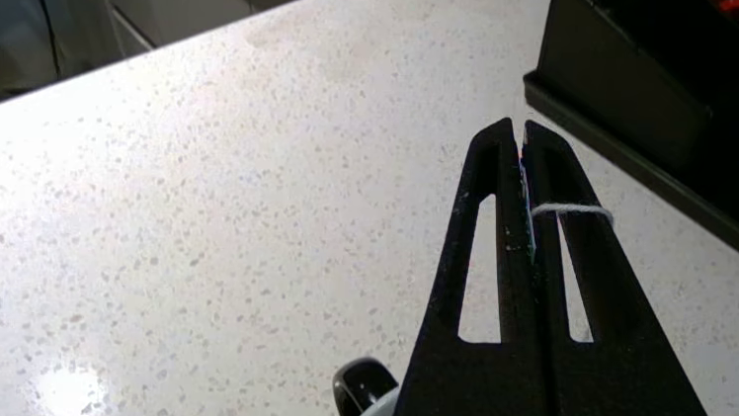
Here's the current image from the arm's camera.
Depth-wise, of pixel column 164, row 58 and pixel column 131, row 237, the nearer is pixel column 131, row 237.
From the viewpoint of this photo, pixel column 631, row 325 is 7.9 cm away.
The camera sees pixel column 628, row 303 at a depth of 8.2 cm.
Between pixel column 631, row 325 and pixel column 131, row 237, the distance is 30.8 cm.
